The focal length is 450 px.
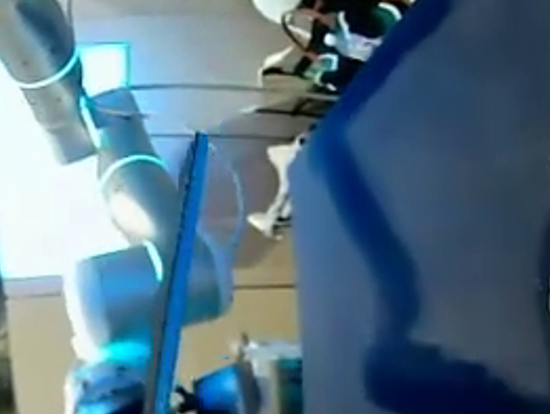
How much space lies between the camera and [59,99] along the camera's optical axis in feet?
1.588

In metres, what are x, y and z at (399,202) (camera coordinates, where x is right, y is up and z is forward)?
(0.174, 0.012, 0.609)

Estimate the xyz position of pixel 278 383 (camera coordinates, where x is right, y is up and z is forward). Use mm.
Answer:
(20, -708, 1697)

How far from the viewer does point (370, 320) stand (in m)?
0.670

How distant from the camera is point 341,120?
0.804 m

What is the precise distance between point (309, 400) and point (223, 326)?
1.465 meters

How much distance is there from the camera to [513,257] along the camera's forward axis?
391mm

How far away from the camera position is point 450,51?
0.490 m

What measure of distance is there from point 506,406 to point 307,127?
214.1cm

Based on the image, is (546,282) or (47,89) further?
(47,89)

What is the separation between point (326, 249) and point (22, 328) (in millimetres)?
1923

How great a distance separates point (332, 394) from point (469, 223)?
477mm

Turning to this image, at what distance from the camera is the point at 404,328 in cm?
57.2

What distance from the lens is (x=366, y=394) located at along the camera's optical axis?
657mm

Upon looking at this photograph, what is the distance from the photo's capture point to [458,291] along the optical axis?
1.537ft

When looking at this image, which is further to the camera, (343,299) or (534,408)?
(343,299)

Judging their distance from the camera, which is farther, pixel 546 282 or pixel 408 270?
pixel 408 270

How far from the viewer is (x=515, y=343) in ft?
1.222

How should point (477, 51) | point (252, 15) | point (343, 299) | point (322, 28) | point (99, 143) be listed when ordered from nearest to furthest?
point (477, 51)
point (99, 143)
point (343, 299)
point (322, 28)
point (252, 15)

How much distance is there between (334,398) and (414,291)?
0.336 metres

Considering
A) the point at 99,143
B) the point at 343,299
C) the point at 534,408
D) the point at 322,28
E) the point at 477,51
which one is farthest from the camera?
the point at 322,28

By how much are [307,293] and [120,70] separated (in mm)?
1285

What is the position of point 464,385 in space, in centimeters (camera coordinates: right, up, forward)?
(21.8, -18.3, 43.5)
